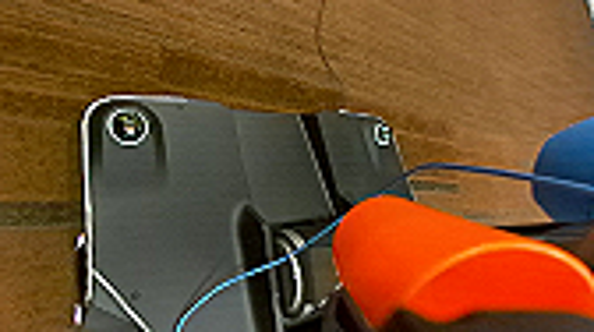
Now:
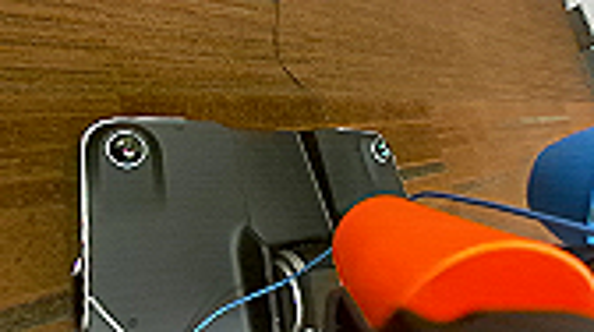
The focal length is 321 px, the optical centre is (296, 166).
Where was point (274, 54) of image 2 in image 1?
[309, 46]
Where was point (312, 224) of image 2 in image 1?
[313, 204]
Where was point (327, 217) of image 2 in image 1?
[327, 197]
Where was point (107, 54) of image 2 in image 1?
[156, 10]
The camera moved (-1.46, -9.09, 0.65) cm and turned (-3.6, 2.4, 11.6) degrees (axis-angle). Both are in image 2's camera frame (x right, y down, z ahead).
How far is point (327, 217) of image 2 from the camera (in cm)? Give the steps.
Match in image 1: (327, 197)
Lens distortion: small
With the camera's turn undone = (327, 197) rotated by (3.6, -2.4, -11.6) degrees = (317, 171)
Shift in y = 171 − 217 = -46 px
Pixels from centre = 171 − 166 = 5 px
Depth = (focal length × move down − pixels from centre × move ahead) / shift = (321 × (-9.09) − 5 × 0.65) / (-46) = (-2917.89 − 3.25) / (-46) = -2921.14 / (-46) = 63.5 cm
